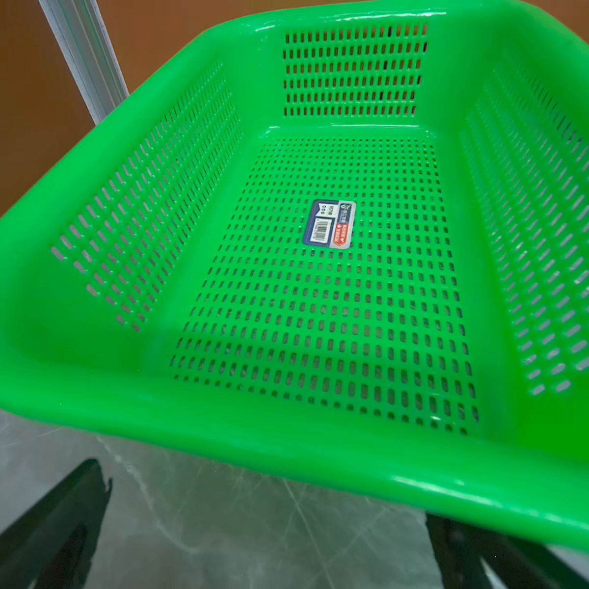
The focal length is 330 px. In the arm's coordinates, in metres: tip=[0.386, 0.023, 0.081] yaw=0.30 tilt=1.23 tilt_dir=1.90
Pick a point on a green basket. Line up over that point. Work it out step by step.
Green basket: pixel (489, 366)
Going straight down, the gripper lands at: (280, 526)
Offset right in the image ~ 0.115 m
Offset up in the image ~ 0.065 m
Image right, in the arm's axes = (cos(yaw), sin(yaw)) = (cos(0.30), sin(0.30)) = (0.955, 0.296)
Image up, in the arm's axes = (-sin(yaw), cos(yaw)) = (-0.296, 0.955)
Move = offset right * image right + offset up * image up = 0.115 * (0.955, 0.296) + 0.065 * (-0.296, 0.955) = (0.091, 0.096) m
Target = tip + move = (0.386, 0.023) + (0.091, 0.096) = (0.477, 0.119) m
Distance to move = sqrt(0.091**2 + 0.096**2) = 0.132 m
Already lined up (within 0.02 m)? 0.132 >= 0.02, so no
